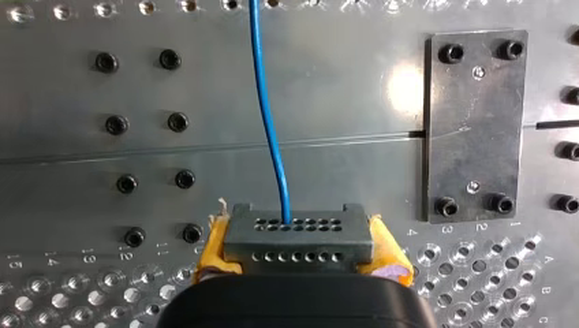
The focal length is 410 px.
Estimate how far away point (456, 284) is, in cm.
24.4
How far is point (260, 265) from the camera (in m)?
0.111
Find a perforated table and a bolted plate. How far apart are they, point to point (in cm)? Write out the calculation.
Perforated table: at (67, 170), depth ≈ 21.4 cm
Bolted plate: at (474, 126), depth ≈ 21.7 cm
Offset in the image plane ≈ 21.3 cm
Depth offset = 21.7 - 21.4 = 0.3 cm
Distance = √(offset in the image plane² + depth offset²) = √(21.3² + 0.3²) = 21.3 cm
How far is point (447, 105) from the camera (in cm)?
21.4
